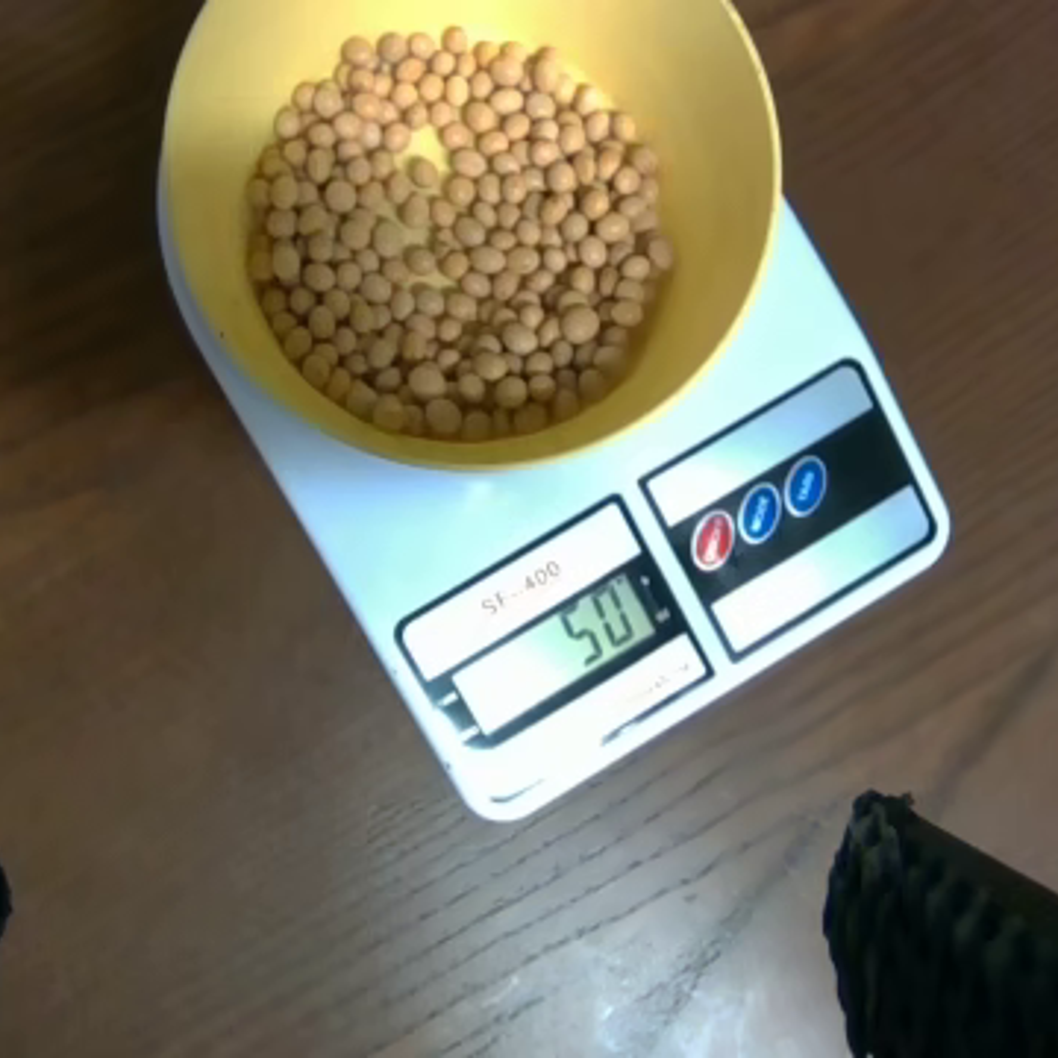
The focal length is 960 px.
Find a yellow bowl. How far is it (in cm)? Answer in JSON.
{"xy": [659, 48], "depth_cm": 21.3}
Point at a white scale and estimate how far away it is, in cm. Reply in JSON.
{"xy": [580, 589], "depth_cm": 24.4}
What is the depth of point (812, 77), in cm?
27.5
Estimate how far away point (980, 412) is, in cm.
27.5
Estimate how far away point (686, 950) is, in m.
0.264
